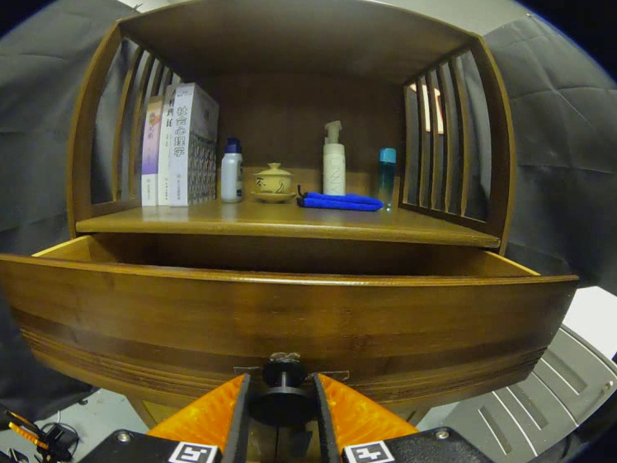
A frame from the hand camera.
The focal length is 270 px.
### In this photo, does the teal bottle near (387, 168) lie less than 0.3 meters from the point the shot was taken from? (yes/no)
No

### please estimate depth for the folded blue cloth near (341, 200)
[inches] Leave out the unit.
18

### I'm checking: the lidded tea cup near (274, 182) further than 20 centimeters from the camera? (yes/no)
Yes

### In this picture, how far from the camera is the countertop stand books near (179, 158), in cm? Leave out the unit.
38

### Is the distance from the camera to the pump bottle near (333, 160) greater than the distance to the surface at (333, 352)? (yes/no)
Yes

